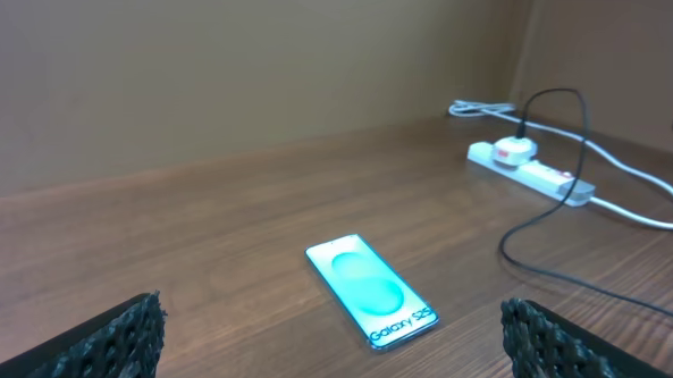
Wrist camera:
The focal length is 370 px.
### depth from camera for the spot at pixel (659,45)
About 72.3 cm

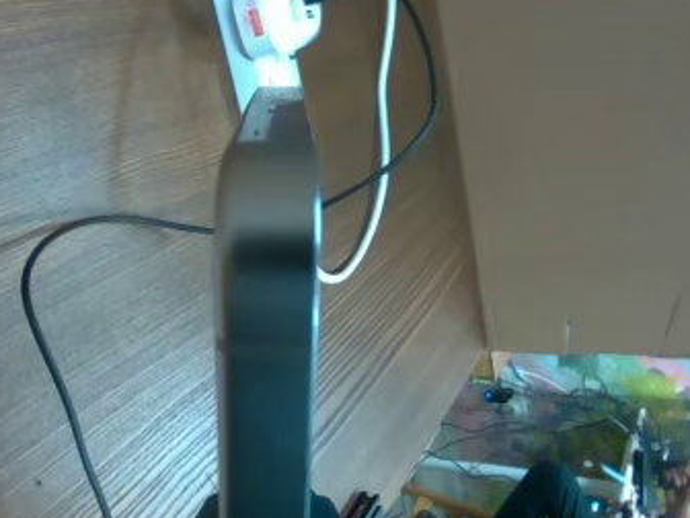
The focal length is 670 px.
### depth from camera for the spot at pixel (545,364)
About 246.1 cm

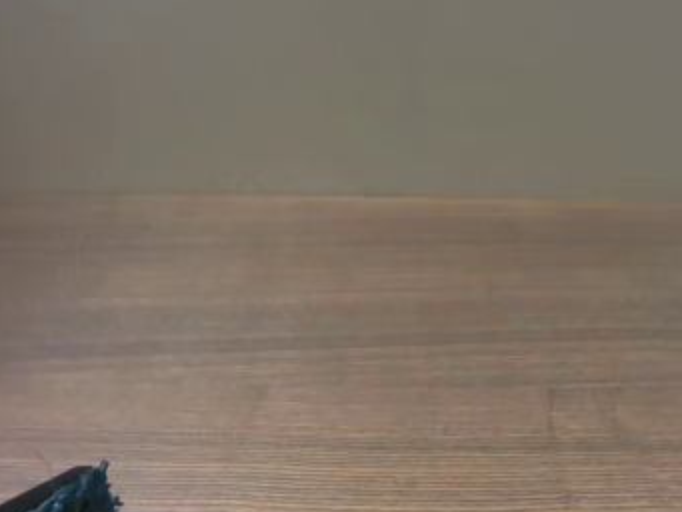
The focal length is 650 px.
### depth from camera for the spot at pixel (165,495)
About 32.5 cm

